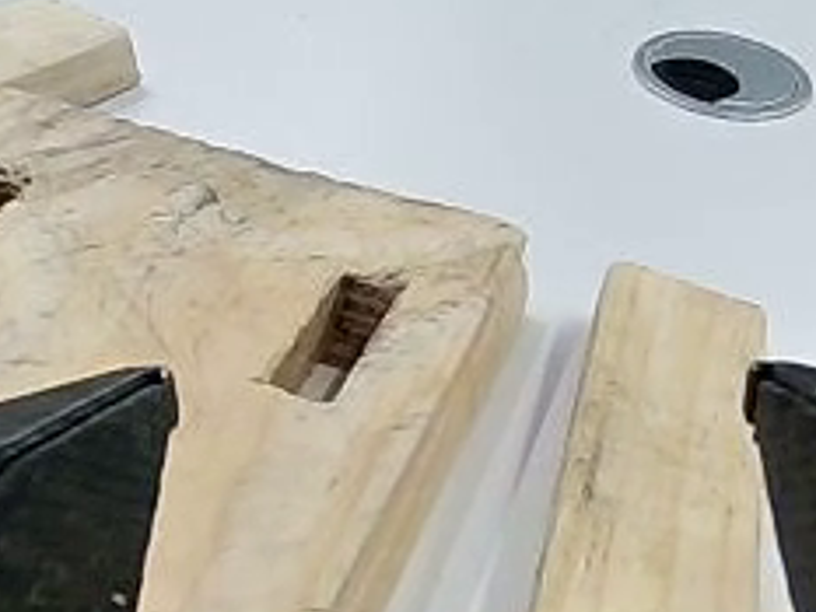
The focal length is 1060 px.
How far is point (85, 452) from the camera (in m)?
0.083
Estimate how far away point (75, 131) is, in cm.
24.7
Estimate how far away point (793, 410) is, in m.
0.092
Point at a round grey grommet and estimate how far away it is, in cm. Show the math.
Position in the image: (726, 75)
Edge pixels: (634, 63), (811, 88)
Size in the image = √((811 − 634)² + (88 − 63)²) = 179 px
True size ≈ 5.8 cm
Distance = focal length × true size / size in the image = 1060 × 5.8 / 179 = 34.3 cm
